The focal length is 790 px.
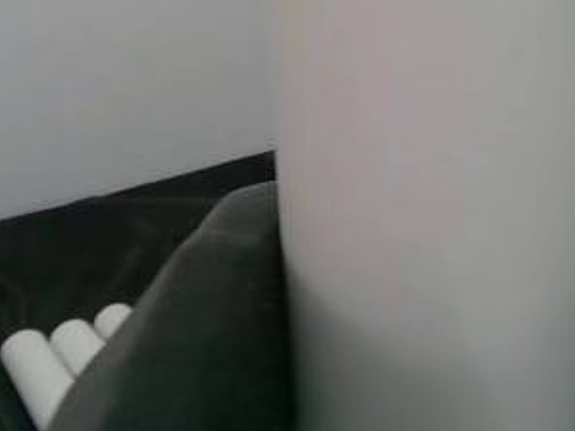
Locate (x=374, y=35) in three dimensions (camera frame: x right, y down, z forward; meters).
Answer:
(0.008, -0.016, 0.066)

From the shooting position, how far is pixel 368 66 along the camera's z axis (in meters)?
0.067

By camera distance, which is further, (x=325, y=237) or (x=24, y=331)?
(x=24, y=331)

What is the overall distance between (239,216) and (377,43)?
28mm

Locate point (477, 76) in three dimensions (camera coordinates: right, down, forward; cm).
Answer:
(1.6, -1.2, 6.4)

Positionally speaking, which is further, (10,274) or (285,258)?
(10,274)

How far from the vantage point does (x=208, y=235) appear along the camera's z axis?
0.083m

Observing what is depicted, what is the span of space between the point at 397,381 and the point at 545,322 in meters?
0.015

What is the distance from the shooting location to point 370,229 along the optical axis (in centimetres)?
7.1

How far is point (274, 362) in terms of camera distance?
7.5cm

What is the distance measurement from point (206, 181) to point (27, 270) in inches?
7.51

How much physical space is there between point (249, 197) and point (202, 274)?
0.016 m

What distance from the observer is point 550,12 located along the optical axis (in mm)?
63

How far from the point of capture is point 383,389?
0.076m

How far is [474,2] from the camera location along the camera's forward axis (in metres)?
0.062

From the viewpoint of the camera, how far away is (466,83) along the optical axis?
0.064 m

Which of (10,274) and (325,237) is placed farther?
(10,274)

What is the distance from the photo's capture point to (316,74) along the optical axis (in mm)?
70

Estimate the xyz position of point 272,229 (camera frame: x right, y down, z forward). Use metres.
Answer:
(-0.001, 0.002, 0.083)

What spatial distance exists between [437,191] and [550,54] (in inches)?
0.62
